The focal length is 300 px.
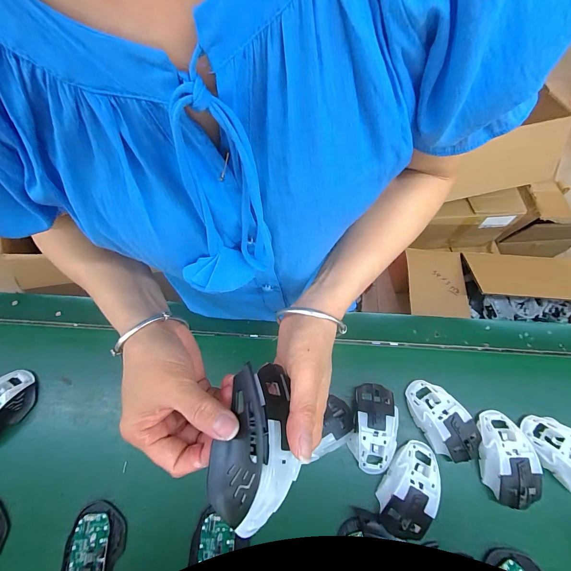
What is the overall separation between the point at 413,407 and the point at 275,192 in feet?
1.30

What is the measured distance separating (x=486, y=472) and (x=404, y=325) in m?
0.22

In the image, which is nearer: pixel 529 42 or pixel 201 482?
pixel 529 42

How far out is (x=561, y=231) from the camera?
42.32 inches

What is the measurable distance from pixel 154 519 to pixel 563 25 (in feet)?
1.96

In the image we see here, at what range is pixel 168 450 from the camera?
0.671 feet

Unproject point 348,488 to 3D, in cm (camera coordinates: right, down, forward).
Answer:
(8.9, 28.7, 42.0)

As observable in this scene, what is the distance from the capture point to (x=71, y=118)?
14.0cm

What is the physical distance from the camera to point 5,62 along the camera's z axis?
0.12 metres

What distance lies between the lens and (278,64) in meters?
0.14

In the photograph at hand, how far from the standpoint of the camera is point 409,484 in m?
0.38

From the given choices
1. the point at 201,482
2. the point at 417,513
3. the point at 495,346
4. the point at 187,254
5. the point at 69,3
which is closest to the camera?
the point at 69,3

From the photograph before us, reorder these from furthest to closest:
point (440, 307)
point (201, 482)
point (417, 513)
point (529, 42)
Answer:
point (440, 307) → point (201, 482) → point (417, 513) → point (529, 42)

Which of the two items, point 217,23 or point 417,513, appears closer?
point 217,23

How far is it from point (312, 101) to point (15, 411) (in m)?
0.58

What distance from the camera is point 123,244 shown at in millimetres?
208

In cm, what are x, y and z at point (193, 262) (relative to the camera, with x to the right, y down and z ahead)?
(-7.2, -1.8, 23.1)

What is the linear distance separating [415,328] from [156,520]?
1.546ft

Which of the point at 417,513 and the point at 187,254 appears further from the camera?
the point at 417,513

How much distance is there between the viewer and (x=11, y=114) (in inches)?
5.29

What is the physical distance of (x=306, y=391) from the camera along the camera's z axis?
0.21 m

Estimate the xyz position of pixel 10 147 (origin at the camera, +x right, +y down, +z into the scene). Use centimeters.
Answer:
(-13.5, -6.8, 14.5)

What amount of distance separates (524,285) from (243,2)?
1.82 m
